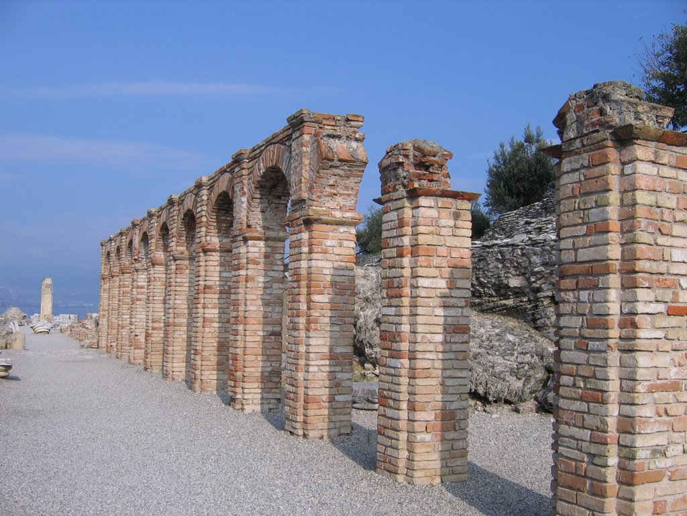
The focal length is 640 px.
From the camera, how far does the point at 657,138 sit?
448cm

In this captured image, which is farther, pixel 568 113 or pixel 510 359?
pixel 510 359

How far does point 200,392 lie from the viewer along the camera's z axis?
1438 cm

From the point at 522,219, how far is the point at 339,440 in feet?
31.5

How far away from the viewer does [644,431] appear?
435 cm

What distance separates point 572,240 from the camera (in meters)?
4.73

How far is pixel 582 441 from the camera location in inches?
179

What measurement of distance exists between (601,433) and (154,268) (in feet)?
56.2

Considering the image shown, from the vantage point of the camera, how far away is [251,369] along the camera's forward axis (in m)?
11.6

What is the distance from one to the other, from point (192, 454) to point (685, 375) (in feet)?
20.4

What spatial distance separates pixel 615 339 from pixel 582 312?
305 millimetres

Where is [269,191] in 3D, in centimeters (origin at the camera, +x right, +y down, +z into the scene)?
(-139, -125, 1195)

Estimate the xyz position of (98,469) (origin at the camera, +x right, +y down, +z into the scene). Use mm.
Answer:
(-2975, 2568, 7730)

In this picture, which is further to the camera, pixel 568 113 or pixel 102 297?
pixel 102 297

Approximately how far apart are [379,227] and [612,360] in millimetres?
26469

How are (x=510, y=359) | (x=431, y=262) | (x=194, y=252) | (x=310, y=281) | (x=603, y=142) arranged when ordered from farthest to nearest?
(x=194, y=252) → (x=510, y=359) → (x=310, y=281) → (x=431, y=262) → (x=603, y=142)

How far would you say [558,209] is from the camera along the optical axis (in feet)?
16.0

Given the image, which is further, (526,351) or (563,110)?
(526,351)

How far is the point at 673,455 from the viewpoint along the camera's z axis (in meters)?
4.44

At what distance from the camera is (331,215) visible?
9.20 meters

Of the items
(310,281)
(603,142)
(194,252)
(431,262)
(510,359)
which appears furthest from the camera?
(194,252)

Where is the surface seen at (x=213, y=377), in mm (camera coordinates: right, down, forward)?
(-2943, 2715, 14445)

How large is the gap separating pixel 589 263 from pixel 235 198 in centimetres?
891
